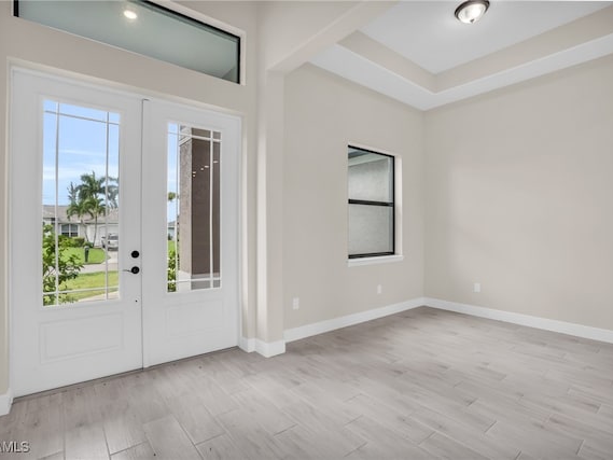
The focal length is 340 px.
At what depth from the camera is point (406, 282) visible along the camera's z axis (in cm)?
511

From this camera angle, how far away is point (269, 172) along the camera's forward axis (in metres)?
3.26

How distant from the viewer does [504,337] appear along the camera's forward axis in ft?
12.7

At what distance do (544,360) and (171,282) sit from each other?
3.50 m

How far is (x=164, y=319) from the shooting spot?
2.97 metres

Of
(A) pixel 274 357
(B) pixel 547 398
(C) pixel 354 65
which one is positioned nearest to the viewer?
(B) pixel 547 398

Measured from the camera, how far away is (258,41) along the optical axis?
334 cm

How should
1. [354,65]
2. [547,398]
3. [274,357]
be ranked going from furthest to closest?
[354,65]
[274,357]
[547,398]

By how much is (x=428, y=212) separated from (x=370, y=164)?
1.27 metres

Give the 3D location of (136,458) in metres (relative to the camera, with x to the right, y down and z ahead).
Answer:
(-0.91, 1.22, 1.81)

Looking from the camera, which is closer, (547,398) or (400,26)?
(547,398)

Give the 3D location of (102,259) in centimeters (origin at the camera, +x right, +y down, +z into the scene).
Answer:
(-162, 23, 269)

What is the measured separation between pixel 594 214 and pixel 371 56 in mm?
3011

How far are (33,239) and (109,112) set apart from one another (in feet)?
3.65

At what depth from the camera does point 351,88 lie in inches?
170

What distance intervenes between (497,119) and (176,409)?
4.86m

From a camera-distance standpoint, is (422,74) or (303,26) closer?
(303,26)

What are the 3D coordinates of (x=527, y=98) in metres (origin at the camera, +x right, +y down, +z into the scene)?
(2.72, -1.62, 4.28)

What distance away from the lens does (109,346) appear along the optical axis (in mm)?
2700

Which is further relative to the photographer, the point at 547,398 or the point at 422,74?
the point at 422,74

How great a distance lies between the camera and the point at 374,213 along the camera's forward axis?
4912 mm

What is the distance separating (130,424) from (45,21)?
9.25 feet

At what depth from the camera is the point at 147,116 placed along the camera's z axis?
2.86 m
